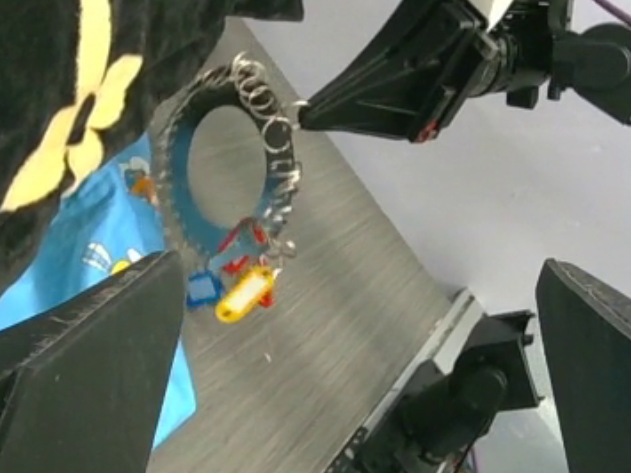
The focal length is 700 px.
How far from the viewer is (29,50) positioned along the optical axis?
0.304 metres

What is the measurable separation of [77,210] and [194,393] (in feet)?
0.475

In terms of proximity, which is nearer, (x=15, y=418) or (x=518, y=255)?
(x=15, y=418)

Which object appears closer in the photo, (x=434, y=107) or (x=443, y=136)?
(x=434, y=107)

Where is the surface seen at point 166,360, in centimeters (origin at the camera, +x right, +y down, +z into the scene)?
(-2.9, 2.4, 14.2)

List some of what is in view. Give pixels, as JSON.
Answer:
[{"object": "keyring", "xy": [223, 164]}]

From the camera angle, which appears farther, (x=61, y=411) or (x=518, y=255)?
(x=518, y=255)

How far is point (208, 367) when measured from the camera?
529 mm

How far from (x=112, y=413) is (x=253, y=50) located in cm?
82.7

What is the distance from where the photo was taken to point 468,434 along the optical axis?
615 millimetres

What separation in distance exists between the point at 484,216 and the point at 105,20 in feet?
2.084

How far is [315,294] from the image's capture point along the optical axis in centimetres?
68.2

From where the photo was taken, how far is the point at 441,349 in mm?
806

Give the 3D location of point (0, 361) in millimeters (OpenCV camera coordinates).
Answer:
(-39, 15, 90)

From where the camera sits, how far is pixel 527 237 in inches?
34.88

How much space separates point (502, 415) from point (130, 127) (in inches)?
22.80

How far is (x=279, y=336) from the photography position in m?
0.608

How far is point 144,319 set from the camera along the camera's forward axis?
0.413 ft
